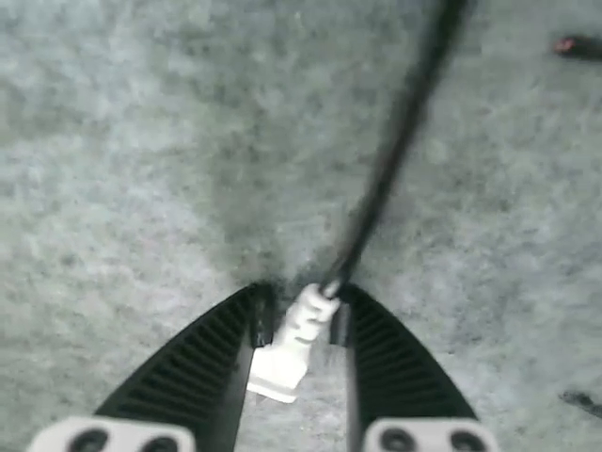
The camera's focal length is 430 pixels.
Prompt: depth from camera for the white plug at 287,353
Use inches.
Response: 5.4 in

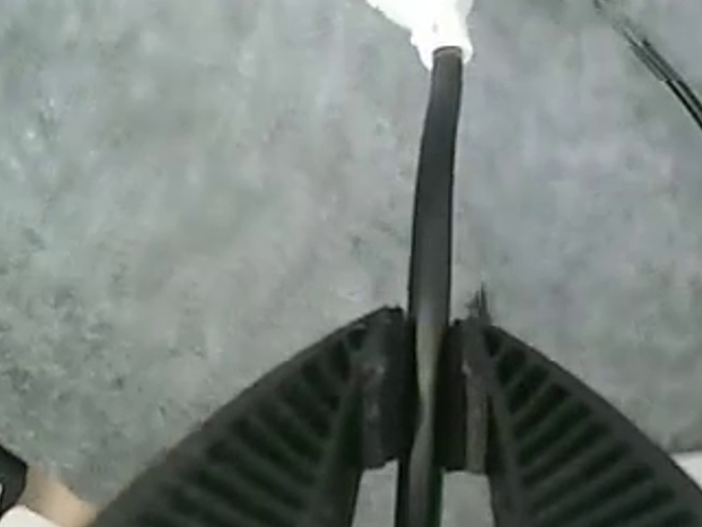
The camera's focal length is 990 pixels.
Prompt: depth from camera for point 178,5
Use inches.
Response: 9.2 in

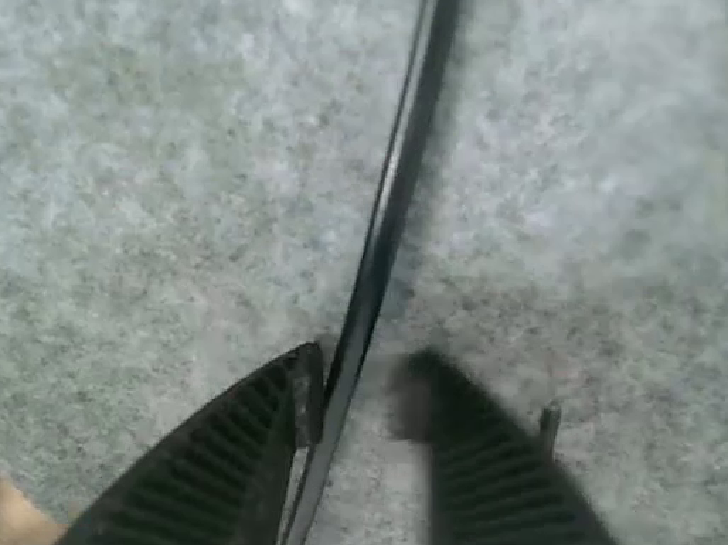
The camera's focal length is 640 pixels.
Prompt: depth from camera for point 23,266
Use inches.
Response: 4.6 in

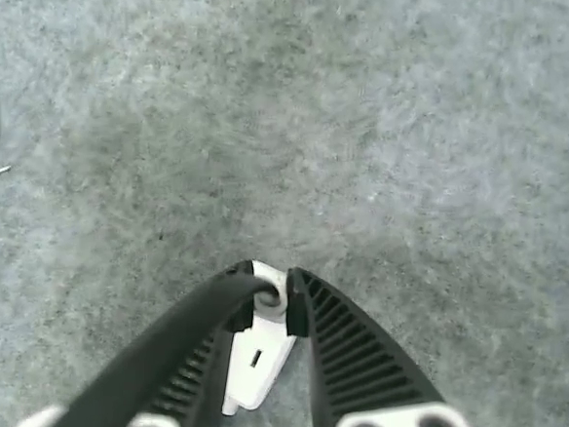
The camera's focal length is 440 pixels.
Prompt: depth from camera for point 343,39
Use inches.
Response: 7.4 in

